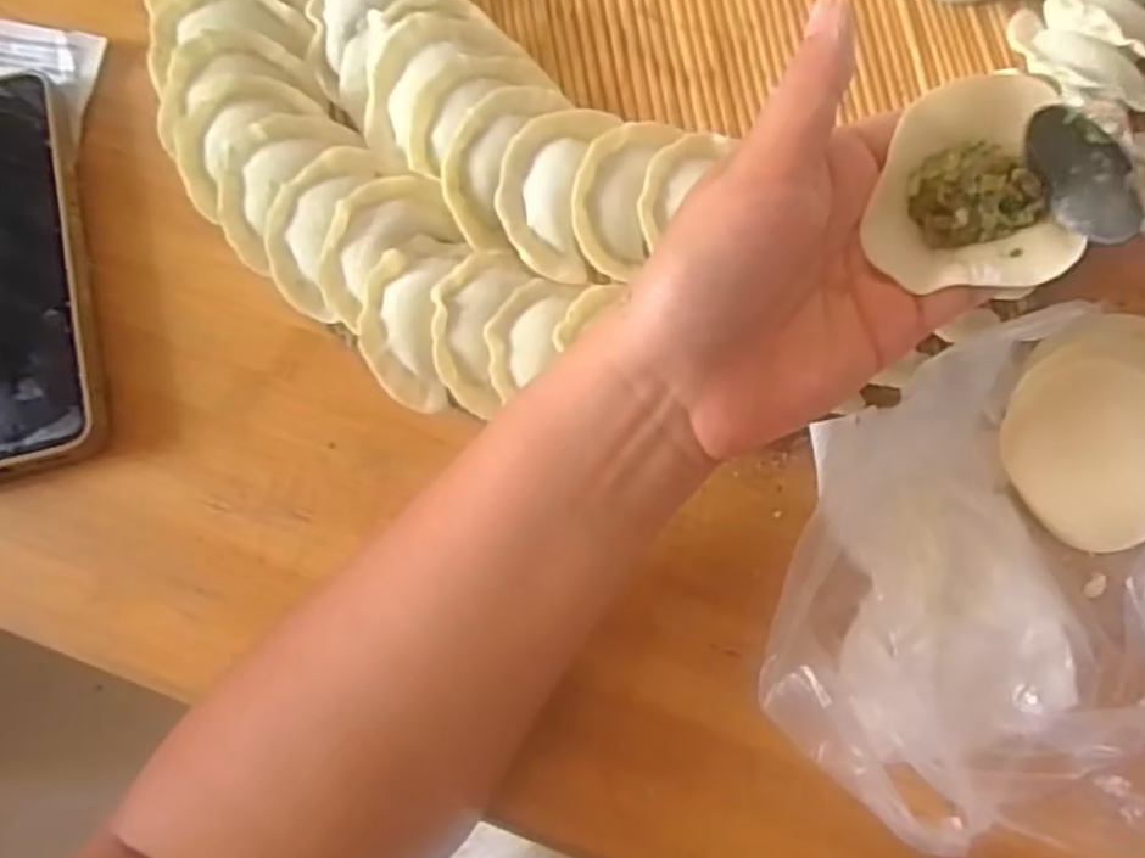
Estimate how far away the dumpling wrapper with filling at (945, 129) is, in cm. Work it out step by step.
Opposite edges: (861, 243), (1086, 243)
Real span: about 6.5 cm
Span in pixels = 1086 - 861 = 225 px
Focal length: about 890 px
Distance = focal length * real span / span in pixels = 890 * 6.5 / 225 = 25.7 cm
